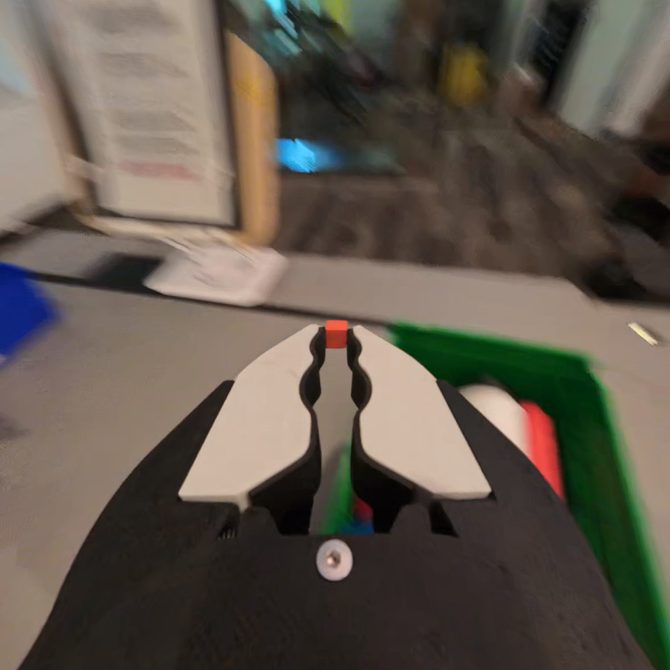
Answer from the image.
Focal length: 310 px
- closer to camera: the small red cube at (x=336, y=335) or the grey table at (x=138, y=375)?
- I'd say the small red cube.
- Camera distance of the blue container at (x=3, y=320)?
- 48 cm.
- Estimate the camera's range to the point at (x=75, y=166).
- Its depth is about 48 cm.
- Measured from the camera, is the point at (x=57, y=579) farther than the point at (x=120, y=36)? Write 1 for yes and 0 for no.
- 0
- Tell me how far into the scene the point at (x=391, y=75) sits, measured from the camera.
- 469 cm or so.
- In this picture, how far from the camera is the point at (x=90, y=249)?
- Close to 73 cm.
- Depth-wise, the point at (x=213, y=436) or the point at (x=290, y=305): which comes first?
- The point at (x=213, y=436), I think.
